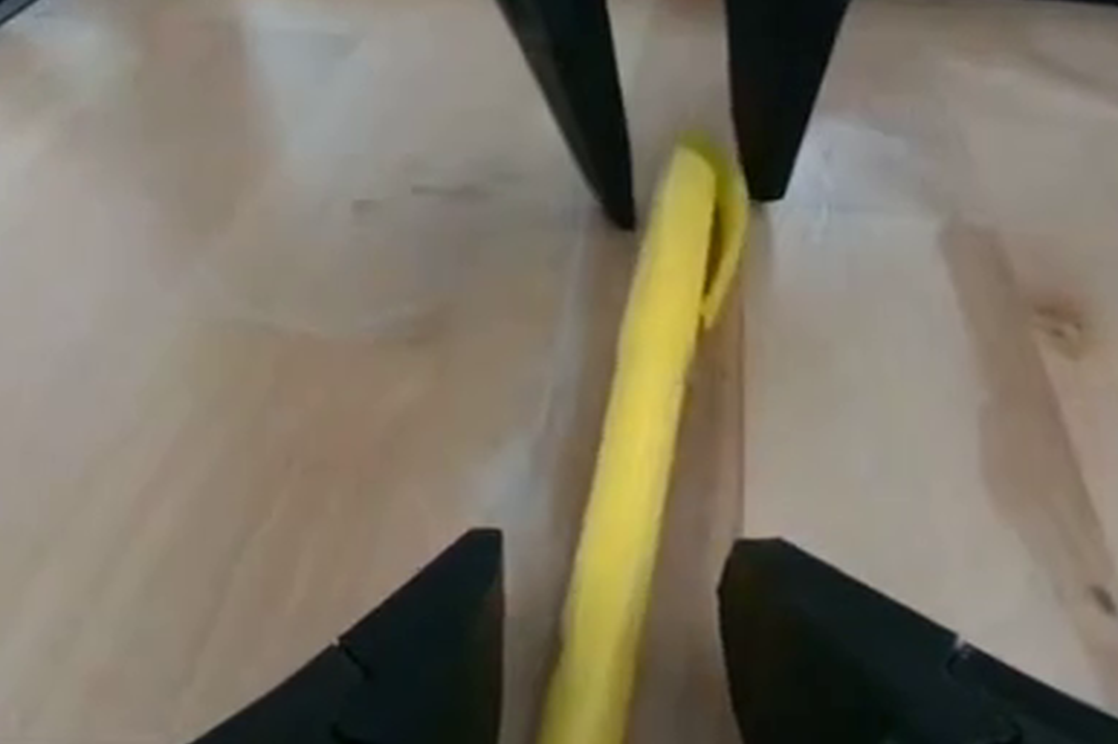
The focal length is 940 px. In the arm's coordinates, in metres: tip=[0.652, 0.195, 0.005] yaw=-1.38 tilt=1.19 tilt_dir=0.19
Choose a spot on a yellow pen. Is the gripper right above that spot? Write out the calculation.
Yellow pen: pixel (635, 487)
Spot straight below the gripper: (610, 557)
Error right in the image ≈ 0.002 m
Error up in the image ≈ -0.001 m
Image right, in the arm's axes = (cos(yaw), sin(yaw)) = (cos(-1.38), sin(-1.38)) = (0.190, -0.982)
Image up, in the arm's axes = (-sin(yaw), cos(yaw)) = (0.982, 0.190)
Move = error right × image right + error up × image up = 0.002 × (0.190, -0.982) + (-0.001) × (0.982, 0.190) = (-0.001, -0.002) m
Target = tip + move = (0.652, 0.195) + (-0.001, -0.002) = (0.651, 0.193) m
Length of the move = √((-0.001)² + (-0.002)²) = 0.002 m
Lined up (within 0.02 m)? 0.002 < 0.02, so yes
